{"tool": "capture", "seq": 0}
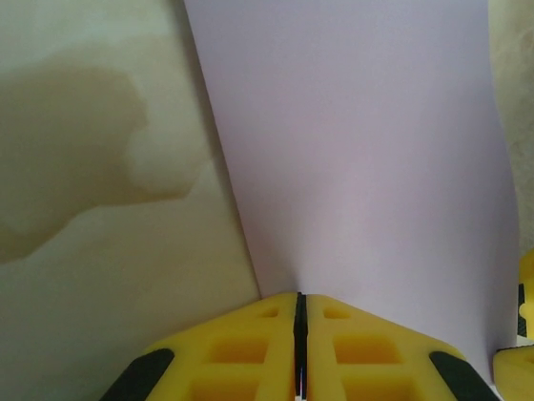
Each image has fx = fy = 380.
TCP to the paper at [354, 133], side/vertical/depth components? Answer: The paper at [354, 133] is 0.013m right, 0.040m up and 0.020m forward.
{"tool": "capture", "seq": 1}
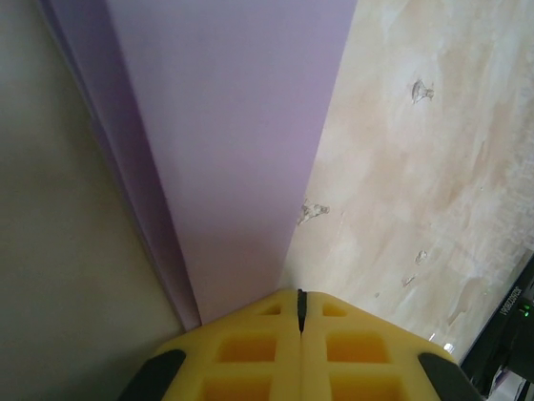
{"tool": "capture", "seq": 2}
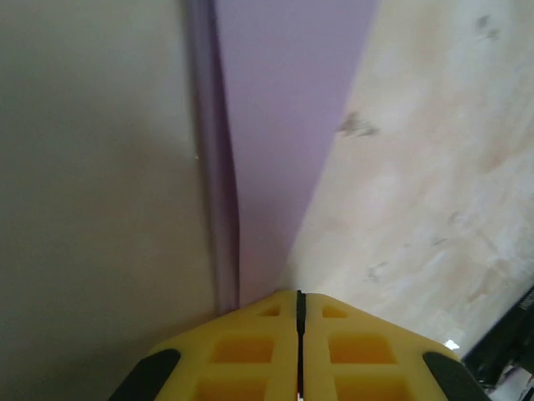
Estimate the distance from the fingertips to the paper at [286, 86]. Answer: About 0.057m.
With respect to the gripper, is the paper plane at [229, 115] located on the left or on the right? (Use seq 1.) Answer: Left!
